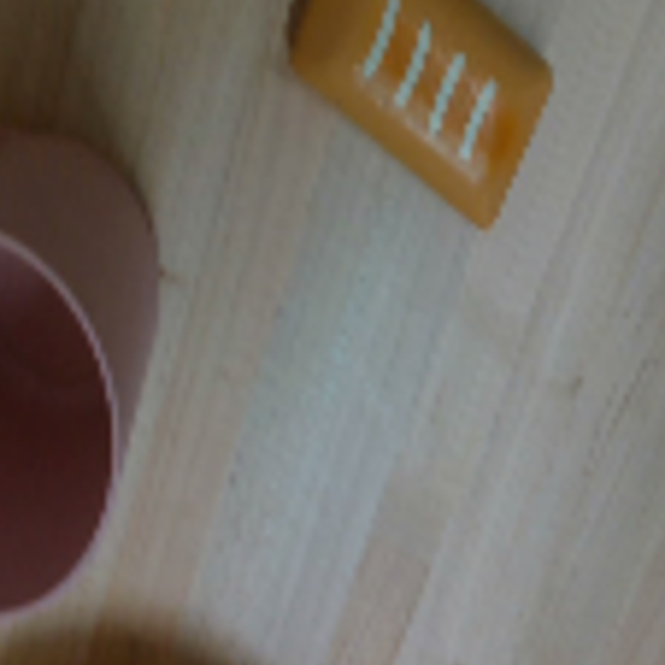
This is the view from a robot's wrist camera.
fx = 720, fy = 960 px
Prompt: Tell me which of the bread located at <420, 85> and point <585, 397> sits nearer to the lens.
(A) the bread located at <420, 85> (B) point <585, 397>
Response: (A) the bread located at <420, 85>

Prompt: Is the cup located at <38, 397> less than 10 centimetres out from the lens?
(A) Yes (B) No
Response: (B) No

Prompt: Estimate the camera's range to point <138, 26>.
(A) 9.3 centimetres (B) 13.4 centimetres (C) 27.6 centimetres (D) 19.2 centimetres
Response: (C) 27.6 centimetres

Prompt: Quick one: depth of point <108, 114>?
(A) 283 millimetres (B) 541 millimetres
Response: (A) 283 millimetres

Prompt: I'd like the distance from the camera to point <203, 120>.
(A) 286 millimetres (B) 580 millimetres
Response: (A) 286 millimetres

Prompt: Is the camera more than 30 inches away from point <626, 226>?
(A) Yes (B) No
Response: (B) No

